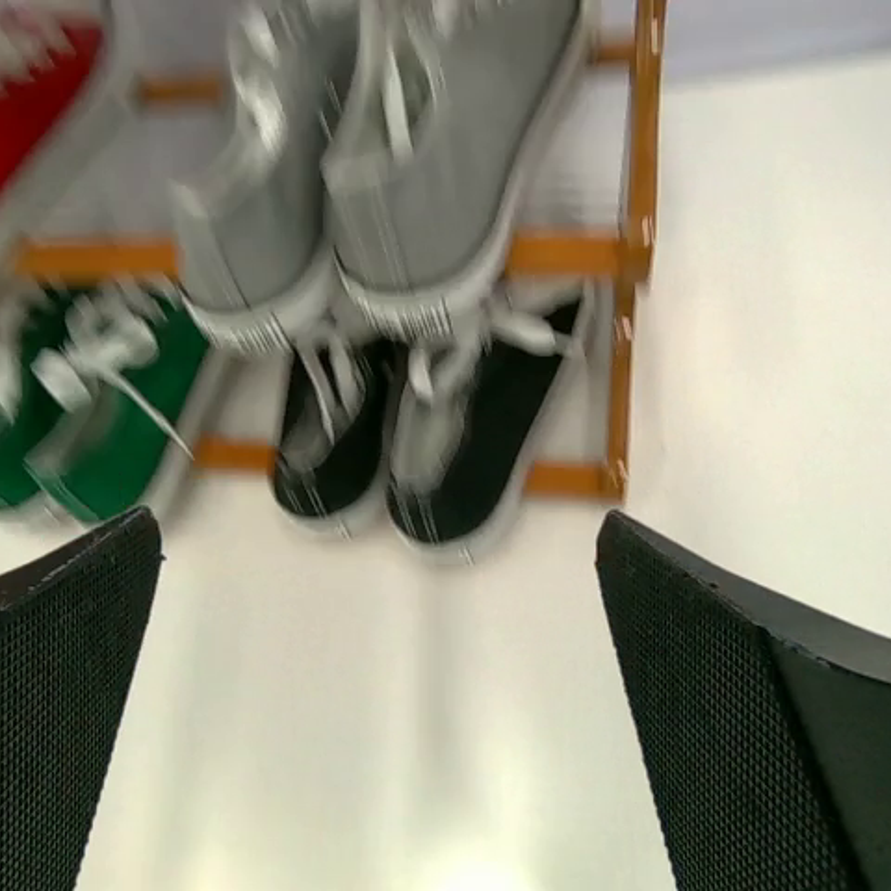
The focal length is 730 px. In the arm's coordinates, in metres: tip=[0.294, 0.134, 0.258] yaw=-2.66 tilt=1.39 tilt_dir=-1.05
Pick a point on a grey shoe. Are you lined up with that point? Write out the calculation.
Grey shoe: pixel (463, 93)
Spot straight below the gripper: (502, 719)
Gap right in the picture ≈ 0.022 m, after correcting for the viewing angle (in raw pixels, the point is left of the landing spot)
Gap up in the picture ≈ 0.187 m
Picture right, in the arm's axes = (cos(yaw), sin(yaw)) = (cos(-2.66), sin(-2.66)) = (-0.886, -0.463)
Picture up, in the arm's axes = (-sin(yaw), cos(yaw)) = (0.463, -0.886)
Move = gap right × picture right + gap up × picture up = 0.022 × (-0.886, -0.463) + 0.187 × (0.463, -0.886) = (0.067, -0.176) m
Target = tip + move = (0.294, 0.134) + (0.067, -0.176) = (0.361, -0.042) m
Length of the move = √(0.067² + (-0.176)²) = 0.188 m
Lined up (within 0.02 m)? 0.188 ≥ 0.02, so no
